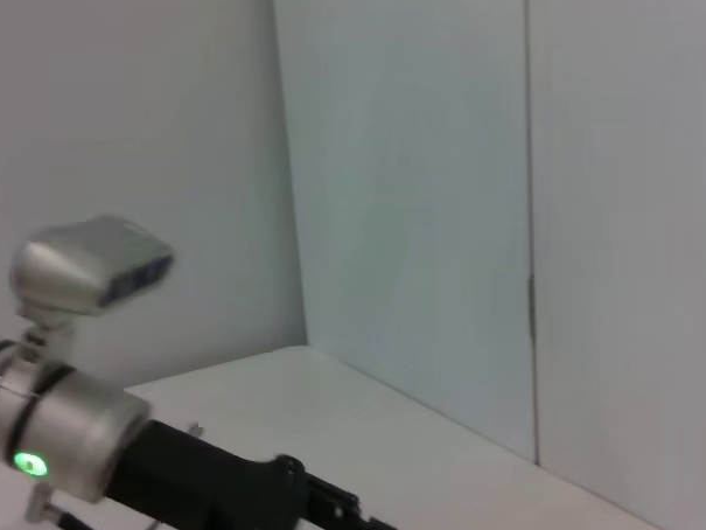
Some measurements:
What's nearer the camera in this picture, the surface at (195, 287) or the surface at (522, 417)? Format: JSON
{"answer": "surface at (522, 417)"}
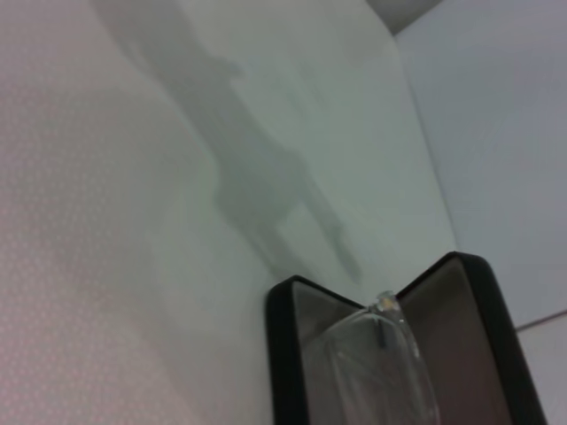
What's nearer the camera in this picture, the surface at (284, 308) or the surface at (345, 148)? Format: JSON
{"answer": "surface at (284, 308)"}
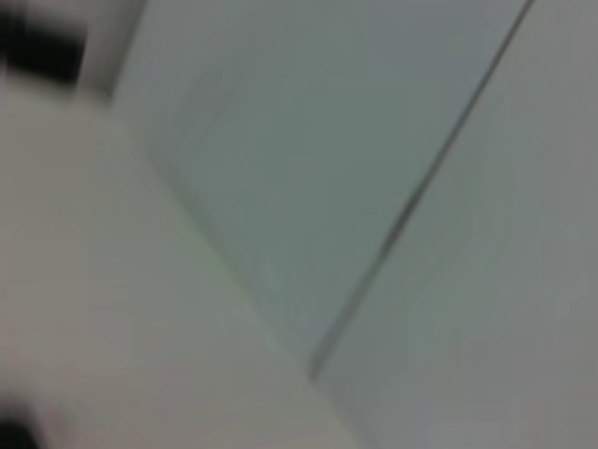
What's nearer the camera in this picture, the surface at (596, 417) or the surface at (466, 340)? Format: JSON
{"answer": "surface at (596, 417)"}
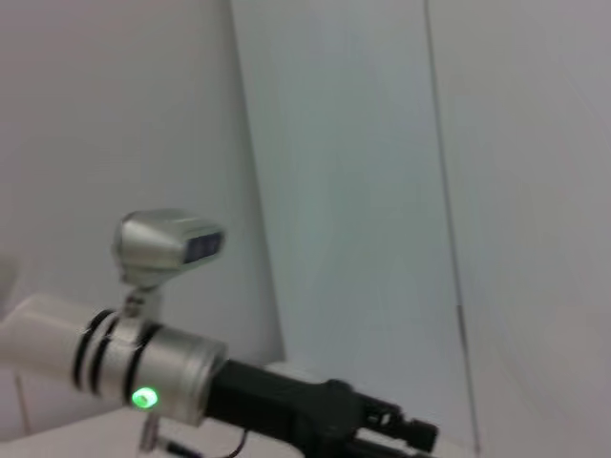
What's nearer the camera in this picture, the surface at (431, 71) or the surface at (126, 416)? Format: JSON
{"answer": "surface at (431, 71)"}
